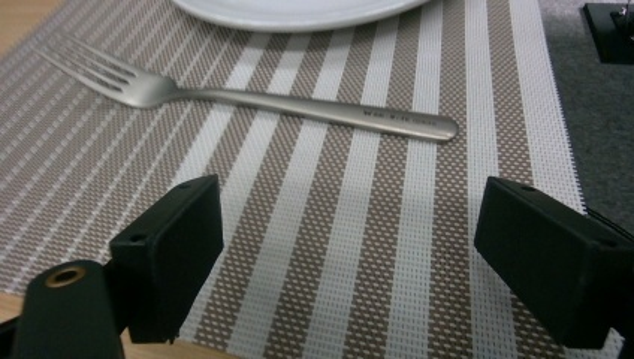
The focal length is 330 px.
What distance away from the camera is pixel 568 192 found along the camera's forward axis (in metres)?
0.113

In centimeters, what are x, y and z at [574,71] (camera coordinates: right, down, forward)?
(79.0, -33.3, 98.0)

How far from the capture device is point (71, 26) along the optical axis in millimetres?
207

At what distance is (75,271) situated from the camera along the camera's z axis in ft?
0.203

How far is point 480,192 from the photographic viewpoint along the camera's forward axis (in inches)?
4.59

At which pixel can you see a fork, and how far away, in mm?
[247, 93], 150 mm

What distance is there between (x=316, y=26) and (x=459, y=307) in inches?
5.27

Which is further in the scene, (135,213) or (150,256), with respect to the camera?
(135,213)

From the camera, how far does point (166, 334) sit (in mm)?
67

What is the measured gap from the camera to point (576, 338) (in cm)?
6.4

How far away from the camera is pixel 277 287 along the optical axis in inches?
4.13

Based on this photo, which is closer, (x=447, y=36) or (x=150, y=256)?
(x=150, y=256)

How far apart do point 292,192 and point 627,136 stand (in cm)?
109.6

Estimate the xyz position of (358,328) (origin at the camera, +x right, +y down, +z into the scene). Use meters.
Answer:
(0.013, 0.044, 0.096)

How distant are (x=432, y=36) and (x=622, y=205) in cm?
88.1

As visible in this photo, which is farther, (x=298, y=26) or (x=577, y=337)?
(x=298, y=26)

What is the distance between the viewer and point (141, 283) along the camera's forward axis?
64 mm
